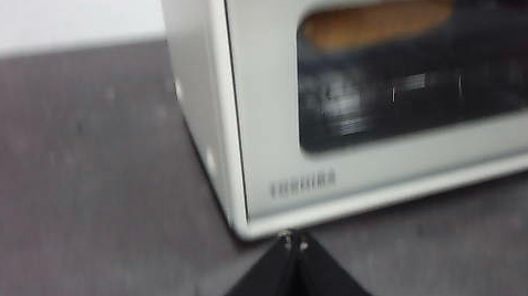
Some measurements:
**Question:** Looking at this frame, how far are the fingertips from the oven seen at (267, 134)? Give it in centimetres.
**Answer:** about 14.4 centimeters

